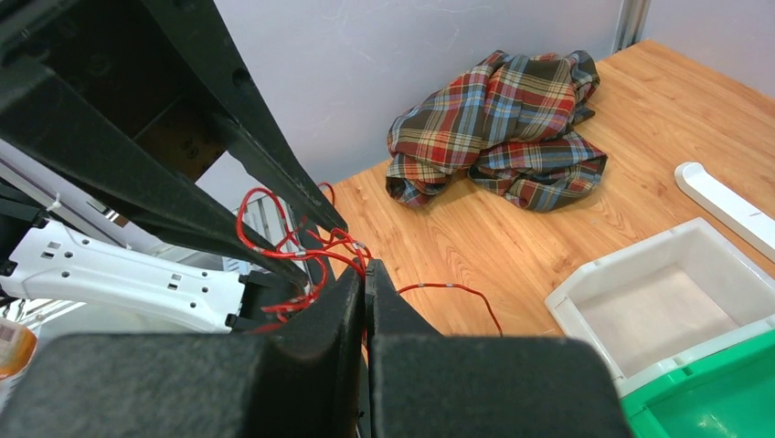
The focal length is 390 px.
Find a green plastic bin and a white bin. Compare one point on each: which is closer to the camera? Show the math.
Green plastic bin: pixel (708, 401), depth ≈ 38.3 cm
White bin: pixel (671, 298), depth ≈ 44.9 cm
Comparison: 38.3 < 44.9
Closer to the camera: green plastic bin
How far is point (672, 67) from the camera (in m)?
0.670
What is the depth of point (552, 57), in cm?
61.1
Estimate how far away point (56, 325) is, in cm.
64.7
